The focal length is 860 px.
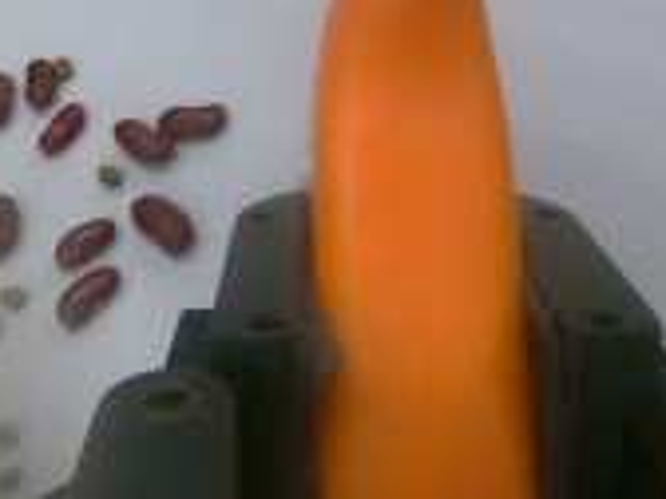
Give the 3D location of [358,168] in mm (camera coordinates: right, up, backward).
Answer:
(3, 8, -89)

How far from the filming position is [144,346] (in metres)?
0.18

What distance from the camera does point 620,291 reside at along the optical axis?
8.1cm

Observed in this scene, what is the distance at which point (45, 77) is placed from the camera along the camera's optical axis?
207 millimetres

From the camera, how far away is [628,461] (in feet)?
0.25

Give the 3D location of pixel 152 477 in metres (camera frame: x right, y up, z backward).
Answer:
(-0.013, -0.016, -0.061)

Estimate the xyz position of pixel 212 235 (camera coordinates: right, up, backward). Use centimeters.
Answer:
(-2.6, 0.3, -18.8)

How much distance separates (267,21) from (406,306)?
0.475 ft

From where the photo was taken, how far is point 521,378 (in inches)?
3.30

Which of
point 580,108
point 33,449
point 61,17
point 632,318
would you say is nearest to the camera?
point 632,318

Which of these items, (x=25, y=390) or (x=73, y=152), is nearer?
(x=25, y=390)

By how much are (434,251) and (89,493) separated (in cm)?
4.0

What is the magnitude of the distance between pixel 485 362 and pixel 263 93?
0.438 feet

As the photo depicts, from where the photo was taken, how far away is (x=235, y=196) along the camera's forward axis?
0.19 meters

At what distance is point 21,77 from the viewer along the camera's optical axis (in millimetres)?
211

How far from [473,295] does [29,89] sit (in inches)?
6.13

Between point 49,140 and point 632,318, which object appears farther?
point 49,140

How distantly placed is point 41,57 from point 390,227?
0.16 metres

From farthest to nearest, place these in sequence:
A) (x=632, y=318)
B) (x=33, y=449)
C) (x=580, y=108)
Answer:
(x=580, y=108) → (x=33, y=449) → (x=632, y=318)

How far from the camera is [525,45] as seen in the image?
0.20 m

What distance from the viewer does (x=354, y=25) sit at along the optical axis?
9.5 cm

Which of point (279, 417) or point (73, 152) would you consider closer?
point (279, 417)

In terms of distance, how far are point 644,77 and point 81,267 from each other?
0.13 m
